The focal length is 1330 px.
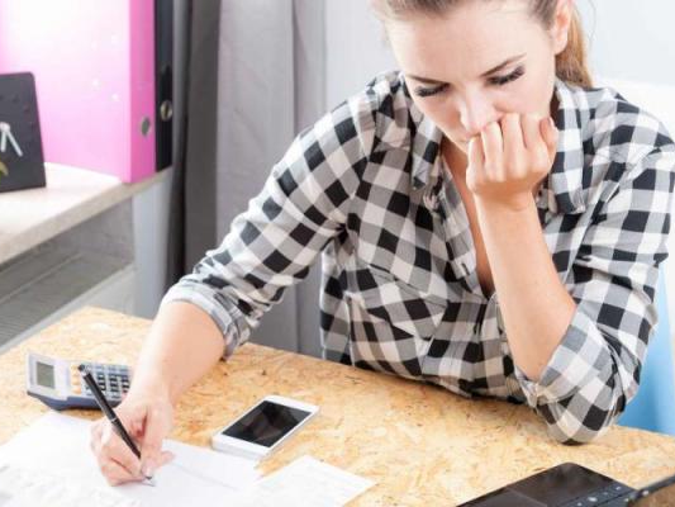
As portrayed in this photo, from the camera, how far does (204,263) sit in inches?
63.3

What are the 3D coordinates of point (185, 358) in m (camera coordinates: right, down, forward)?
(-0.17, 0.11, 1.44)

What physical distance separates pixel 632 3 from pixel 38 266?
1105 mm

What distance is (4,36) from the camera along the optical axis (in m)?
2.16

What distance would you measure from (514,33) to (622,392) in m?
0.39

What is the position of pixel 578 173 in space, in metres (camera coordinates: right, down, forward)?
(0.26, -0.09, 1.46)

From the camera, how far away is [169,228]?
2450mm

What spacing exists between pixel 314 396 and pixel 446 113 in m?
0.34

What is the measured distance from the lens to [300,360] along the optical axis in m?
1.53

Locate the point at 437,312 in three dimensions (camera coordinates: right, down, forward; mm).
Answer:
(116, 68, 1544)

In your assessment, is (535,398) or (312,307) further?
(312,307)

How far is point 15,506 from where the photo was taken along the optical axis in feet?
3.90

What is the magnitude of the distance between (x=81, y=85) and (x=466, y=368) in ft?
3.15

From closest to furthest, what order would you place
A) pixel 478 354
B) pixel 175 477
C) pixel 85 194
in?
pixel 175 477 → pixel 478 354 → pixel 85 194

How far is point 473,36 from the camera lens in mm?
1289

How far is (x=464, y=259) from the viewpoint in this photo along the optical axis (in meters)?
1.52

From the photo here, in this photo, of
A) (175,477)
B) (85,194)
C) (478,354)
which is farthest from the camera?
(85,194)

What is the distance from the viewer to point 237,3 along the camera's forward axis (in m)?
2.24

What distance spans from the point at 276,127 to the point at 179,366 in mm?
921

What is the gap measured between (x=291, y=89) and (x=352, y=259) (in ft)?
2.42

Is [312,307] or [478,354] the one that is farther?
[312,307]

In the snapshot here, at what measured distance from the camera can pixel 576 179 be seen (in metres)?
1.45
